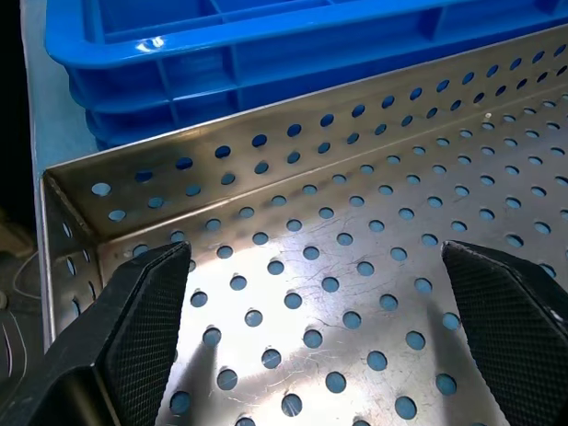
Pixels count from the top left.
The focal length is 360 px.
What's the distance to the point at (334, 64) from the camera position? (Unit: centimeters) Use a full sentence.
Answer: From the lens, the point at (334, 64) is about 14.9 centimeters away.
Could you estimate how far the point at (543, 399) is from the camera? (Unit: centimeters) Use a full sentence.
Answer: Relative to the camera, the point at (543, 399) sits at a depth of 6.5 centimeters.
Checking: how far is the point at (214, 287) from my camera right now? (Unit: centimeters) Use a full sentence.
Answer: The range from the camera to the point at (214, 287) is 13.0 centimeters.
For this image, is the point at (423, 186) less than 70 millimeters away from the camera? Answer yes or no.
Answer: No.
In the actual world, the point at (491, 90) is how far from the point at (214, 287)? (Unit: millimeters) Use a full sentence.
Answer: As the crow flies, the point at (491, 90) to the point at (214, 287) is 166 millimeters.
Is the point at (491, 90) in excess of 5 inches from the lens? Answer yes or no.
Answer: Yes.
